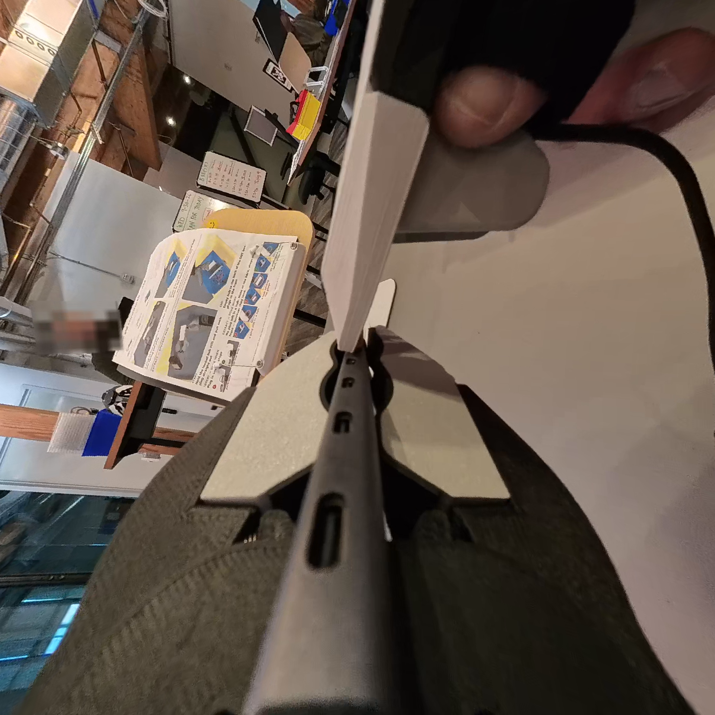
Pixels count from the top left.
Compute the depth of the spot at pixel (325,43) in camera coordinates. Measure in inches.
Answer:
Approximately 109.9 in.
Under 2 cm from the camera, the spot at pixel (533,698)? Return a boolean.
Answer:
False
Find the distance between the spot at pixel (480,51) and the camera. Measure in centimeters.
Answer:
Approximately 6.1 cm.
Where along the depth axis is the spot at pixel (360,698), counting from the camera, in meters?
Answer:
Approximately 0.037 m.
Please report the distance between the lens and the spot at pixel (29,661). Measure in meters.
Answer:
Approximately 3.597 m.
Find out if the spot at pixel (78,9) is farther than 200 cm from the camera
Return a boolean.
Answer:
True
